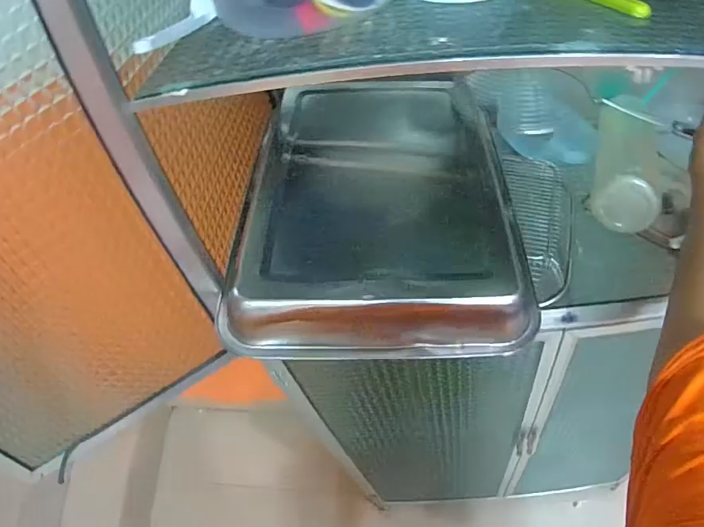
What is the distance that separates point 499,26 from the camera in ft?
0.943

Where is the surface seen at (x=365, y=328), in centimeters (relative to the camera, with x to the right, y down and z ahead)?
(1.1, 5.3, 39.5)

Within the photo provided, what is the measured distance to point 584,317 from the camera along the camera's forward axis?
473 mm

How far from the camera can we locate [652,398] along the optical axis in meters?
0.286

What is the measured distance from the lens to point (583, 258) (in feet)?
1.703

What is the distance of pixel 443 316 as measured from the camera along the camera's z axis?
1.264ft

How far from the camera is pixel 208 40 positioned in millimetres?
362

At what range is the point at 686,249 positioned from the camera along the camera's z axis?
363 mm

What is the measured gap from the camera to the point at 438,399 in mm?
1079

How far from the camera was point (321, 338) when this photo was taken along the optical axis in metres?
0.402
